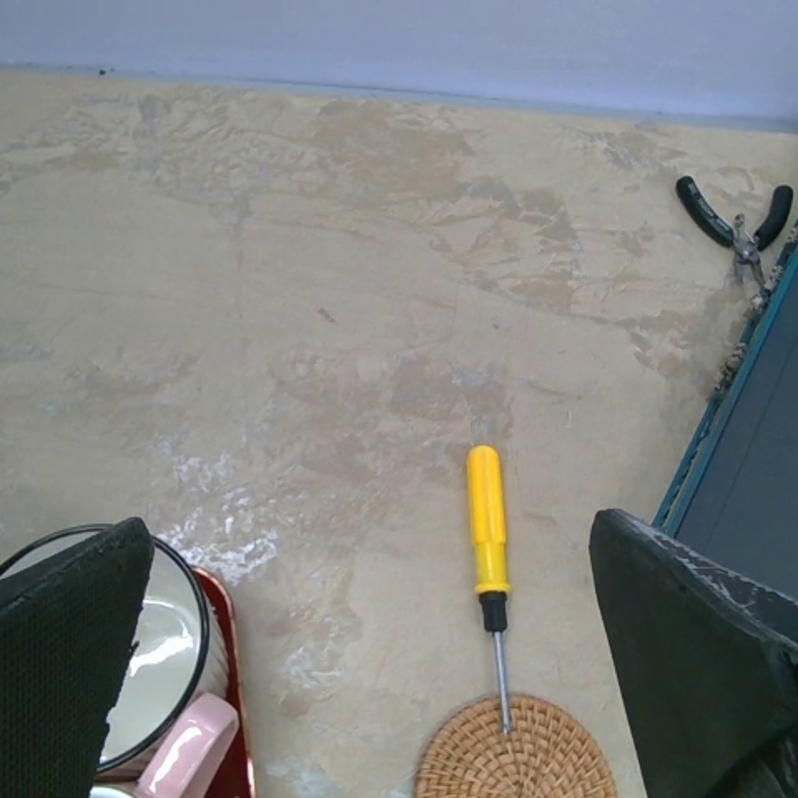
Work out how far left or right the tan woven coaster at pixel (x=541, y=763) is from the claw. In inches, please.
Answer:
right: 2.7 inches
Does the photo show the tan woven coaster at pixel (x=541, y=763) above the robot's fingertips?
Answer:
no
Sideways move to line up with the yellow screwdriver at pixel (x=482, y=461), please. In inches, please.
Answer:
right: 1.8 inches
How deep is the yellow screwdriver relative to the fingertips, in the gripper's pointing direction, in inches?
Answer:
~6.3 inches
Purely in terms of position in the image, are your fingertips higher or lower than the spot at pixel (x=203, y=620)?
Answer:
higher
